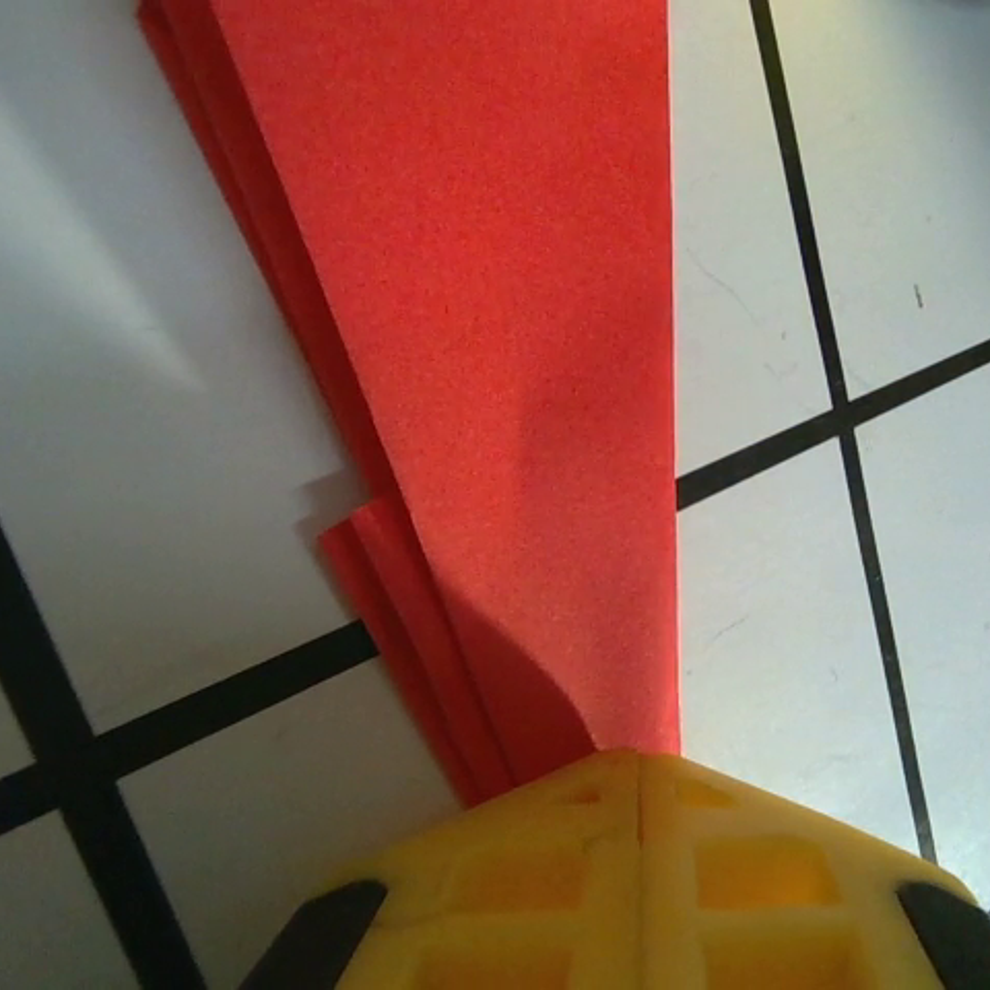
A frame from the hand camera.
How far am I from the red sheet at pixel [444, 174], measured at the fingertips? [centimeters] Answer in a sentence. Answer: The gap from the gripper tips to the red sheet is around 6.9 centimetres.
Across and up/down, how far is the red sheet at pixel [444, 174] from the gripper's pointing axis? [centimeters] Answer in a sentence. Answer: In the gripper's frame, pointing the fingers straight at the red sheet at pixel [444, 174] calls for a shift of 1.7 centimetres left and 6.6 centimetres up.
